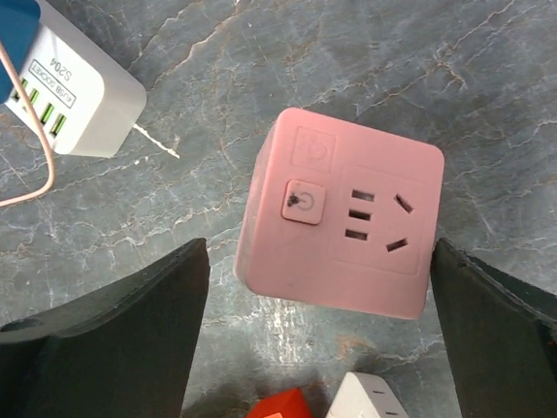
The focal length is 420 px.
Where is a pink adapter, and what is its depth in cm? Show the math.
Pixel: (336, 245)
Edge pixels: (326, 305), (357, 125)
Size in pixels = √((357 − 326)² + (305 − 125)²) = 183 px
Real size ≈ 5.8 cm
Depth = focal length × real size / size in pixels = 420 × 5.8 / 183 = 13.3 cm
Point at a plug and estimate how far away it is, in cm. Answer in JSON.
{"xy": [367, 408], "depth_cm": 17.6}
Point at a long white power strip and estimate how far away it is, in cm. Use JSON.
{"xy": [87, 96], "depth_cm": 20.6}
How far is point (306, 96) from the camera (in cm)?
20.6
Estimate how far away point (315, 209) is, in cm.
13.1
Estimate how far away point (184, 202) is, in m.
0.229
